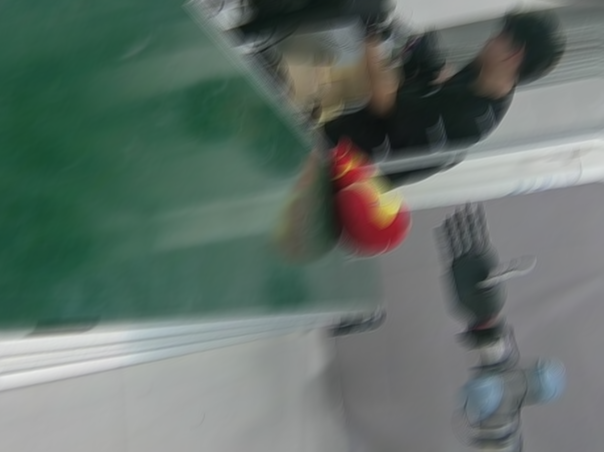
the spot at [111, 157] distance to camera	31.8 centimeters
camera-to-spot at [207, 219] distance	44.5 centimeters
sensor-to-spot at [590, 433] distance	160.2 centimeters
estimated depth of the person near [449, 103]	187.0 centimeters
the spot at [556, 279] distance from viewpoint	167.1 centimeters
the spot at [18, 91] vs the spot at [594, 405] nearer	The spot at [18, 91]
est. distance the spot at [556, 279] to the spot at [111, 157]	158.3 centimeters
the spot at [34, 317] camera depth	24.5 centimeters
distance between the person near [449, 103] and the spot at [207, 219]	156.7 centimeters
